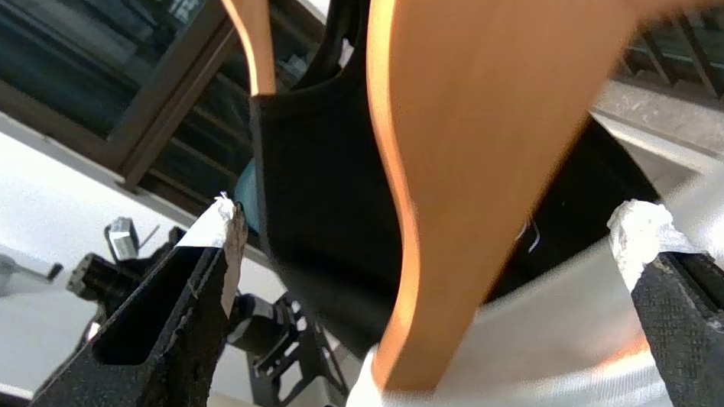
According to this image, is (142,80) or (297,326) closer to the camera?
(297,326)

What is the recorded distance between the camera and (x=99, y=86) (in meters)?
1.610

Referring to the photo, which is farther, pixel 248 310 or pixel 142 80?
pixel 142 80

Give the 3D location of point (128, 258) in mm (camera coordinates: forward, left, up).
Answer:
(660, 307, -73)

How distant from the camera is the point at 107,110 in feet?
5.358

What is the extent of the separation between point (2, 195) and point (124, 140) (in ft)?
1.203

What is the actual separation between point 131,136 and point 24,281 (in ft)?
1.734

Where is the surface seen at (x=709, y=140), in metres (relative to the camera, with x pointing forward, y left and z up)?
(1.051, -0.769, 0.142)

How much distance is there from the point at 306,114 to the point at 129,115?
53.35 inches

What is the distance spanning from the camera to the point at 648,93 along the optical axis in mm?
1202

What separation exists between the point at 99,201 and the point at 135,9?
1.990ft

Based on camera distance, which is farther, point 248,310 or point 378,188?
point 248,310

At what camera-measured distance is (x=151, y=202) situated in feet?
5.484

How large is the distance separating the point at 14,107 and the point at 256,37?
147.7 cm

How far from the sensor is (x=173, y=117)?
1.632 meters

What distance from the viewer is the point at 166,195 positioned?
172.3cm

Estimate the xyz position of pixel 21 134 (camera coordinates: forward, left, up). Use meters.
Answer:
(1.505, 0.994, 0.201)

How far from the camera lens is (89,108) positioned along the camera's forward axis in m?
1.617

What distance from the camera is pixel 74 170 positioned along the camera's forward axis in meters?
1.536

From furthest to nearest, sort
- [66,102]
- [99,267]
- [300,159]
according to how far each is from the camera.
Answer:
[66,102], [99,267], [300,159]

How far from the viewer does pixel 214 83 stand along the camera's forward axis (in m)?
1.659

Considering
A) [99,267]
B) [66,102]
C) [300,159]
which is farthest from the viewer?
[66,102]

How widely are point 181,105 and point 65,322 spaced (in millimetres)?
736
